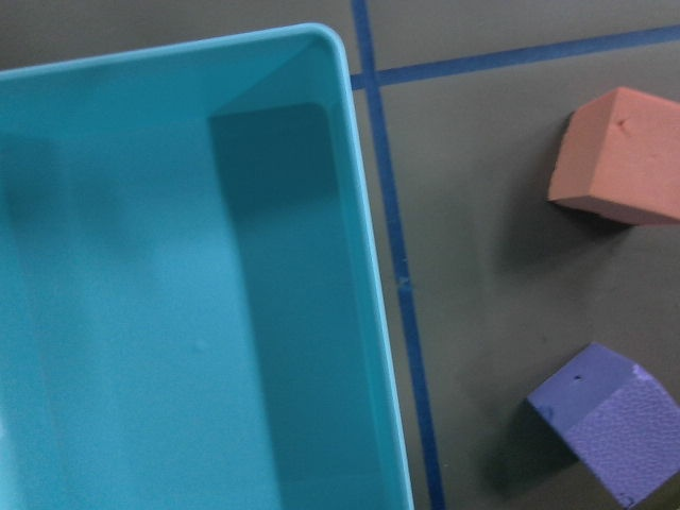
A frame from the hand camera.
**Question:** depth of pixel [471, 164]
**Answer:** 32.6 cm

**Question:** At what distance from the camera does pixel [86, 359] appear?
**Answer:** 33.8 cm

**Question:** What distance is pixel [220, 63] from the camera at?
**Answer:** 24.1 cm

